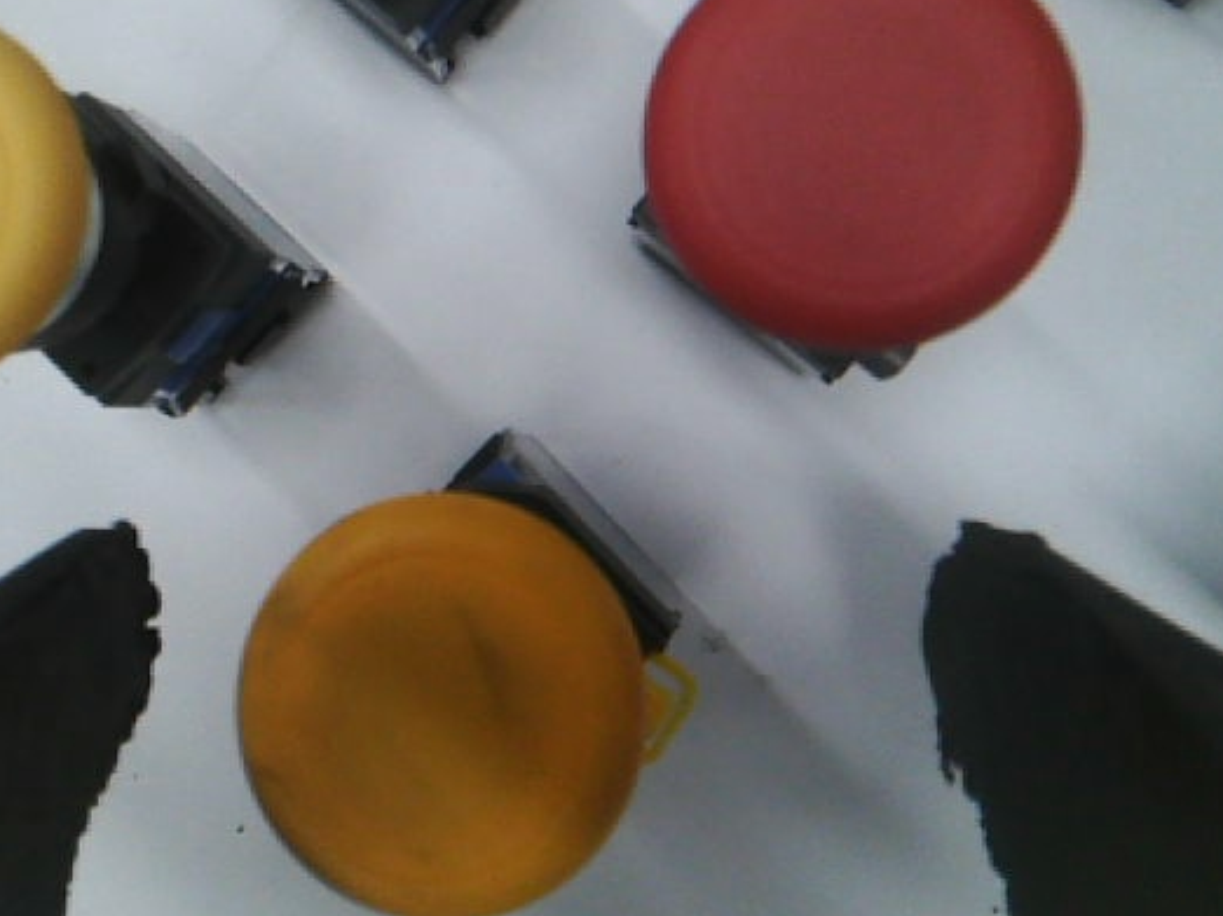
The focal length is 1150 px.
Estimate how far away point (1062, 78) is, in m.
0.11
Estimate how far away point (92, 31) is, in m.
0.19
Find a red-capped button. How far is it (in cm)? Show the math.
Pixel: (863, 134)
Edge pixels: (645, 138), (1081, 138)
Apparent span = 1081 − 645 = 436 px
Actual span ≈ 4.0 cm
Depth = focal length × actual span / apparent span = 1150 × 4.0 / 436 = 10.6 cm
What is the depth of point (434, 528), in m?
0.11
